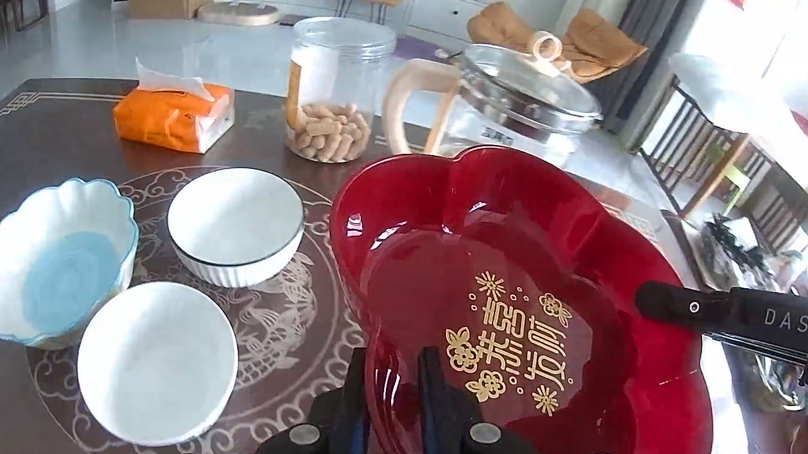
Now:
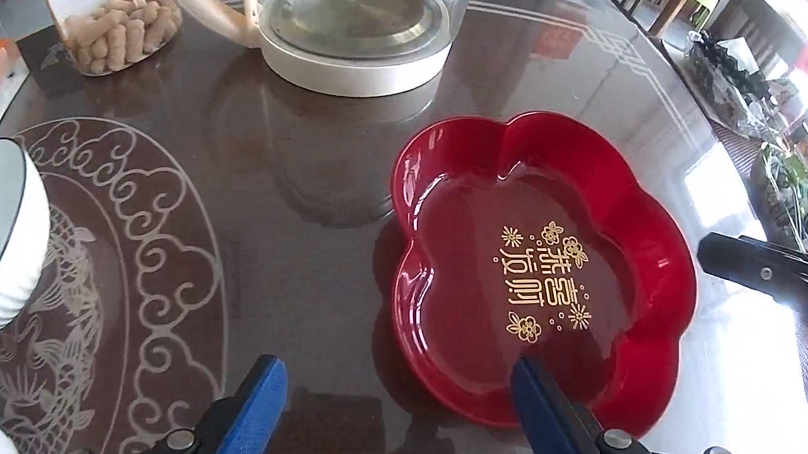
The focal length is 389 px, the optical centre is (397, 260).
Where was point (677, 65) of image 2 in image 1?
[690, 242]
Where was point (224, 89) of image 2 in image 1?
hidden
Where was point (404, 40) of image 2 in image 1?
hidden
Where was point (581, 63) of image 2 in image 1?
hidden
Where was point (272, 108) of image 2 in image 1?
hidden
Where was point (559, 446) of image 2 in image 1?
on the gripper
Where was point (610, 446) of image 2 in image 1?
on the gripper
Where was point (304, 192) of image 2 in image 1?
hidden
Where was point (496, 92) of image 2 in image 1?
hidden
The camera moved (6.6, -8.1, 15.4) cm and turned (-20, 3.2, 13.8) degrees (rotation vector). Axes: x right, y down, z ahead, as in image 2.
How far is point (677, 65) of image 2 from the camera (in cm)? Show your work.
Match in image 1: (690, 242)
Lens distortion: too large to triangulate
Depth ≈ 49.6 cm
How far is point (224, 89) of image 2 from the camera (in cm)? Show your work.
Match in image 1: hidden, so can't triangulate
Depth ≈ 22.6 cm
